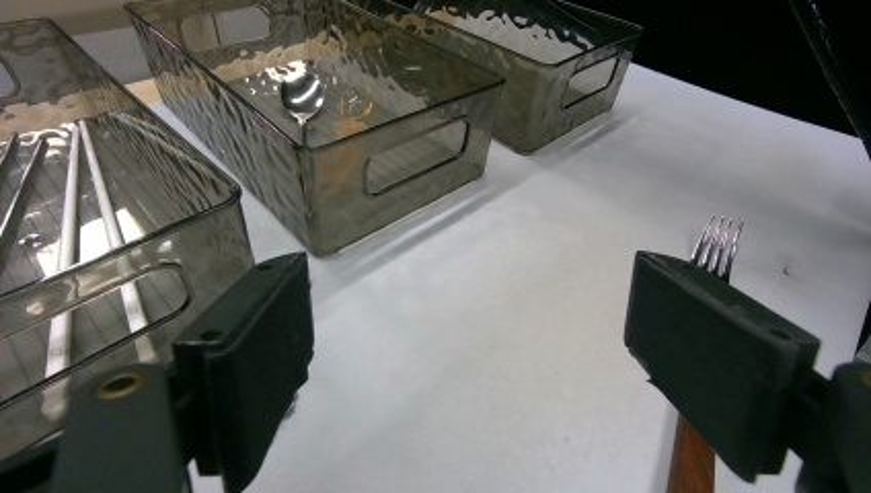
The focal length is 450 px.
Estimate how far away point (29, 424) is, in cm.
17.2
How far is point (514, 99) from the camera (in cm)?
35.0
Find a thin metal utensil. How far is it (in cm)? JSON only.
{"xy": [134, 313], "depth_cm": 21.8}
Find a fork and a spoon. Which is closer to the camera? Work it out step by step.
Fork: pixel (687, 448), depth ≈ 19.3 cm
Spoon: pixel (300, 83), depth ≈ 37.3 cm
Depths: 19.3 < 37.3
Answer: fork
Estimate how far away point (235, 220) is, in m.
0.190
